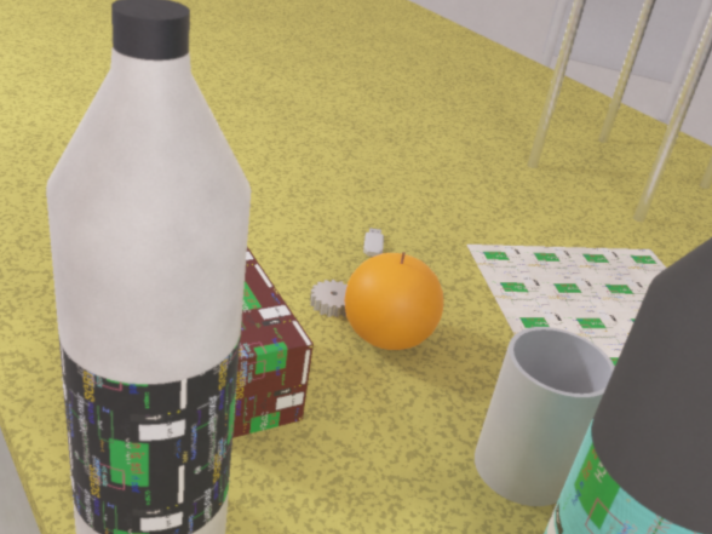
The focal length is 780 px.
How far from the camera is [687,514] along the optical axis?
0.32 metres

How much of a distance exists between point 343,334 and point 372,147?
1.271 feet

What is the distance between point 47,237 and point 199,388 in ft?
1.35

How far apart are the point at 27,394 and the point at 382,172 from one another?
1.645 feet

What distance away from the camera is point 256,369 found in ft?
1.67

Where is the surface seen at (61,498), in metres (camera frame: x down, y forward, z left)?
(0.143, 0.475, 0.182)

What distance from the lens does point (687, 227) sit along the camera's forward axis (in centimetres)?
91.1

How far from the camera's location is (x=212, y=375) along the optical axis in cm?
36.8

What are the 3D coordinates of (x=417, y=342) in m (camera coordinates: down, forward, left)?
(0.060, 0.619, -0.048)

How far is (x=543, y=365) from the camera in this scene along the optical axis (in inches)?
21.37

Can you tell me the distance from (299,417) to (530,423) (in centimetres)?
16.4

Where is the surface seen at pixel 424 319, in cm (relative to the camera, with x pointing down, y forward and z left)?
(4.0, 60.6, -5.3)

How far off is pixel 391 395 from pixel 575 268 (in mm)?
296

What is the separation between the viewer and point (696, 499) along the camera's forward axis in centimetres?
31.5

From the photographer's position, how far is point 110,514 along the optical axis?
0.40m

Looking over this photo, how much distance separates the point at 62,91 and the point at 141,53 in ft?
2.52

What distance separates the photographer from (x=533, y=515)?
51.9cm

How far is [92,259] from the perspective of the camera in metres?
0.32
